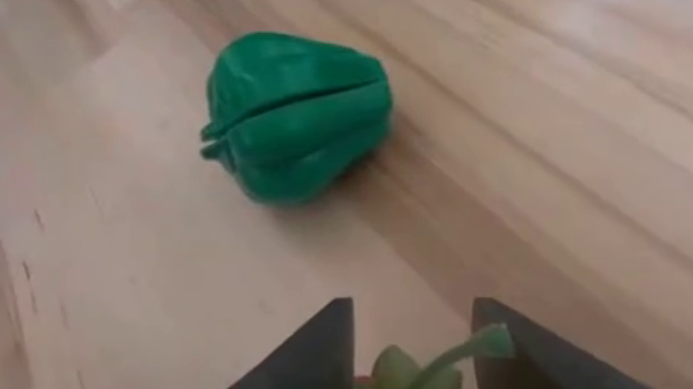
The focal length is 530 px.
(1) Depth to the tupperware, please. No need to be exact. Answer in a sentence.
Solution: I can't see the tupperware here.
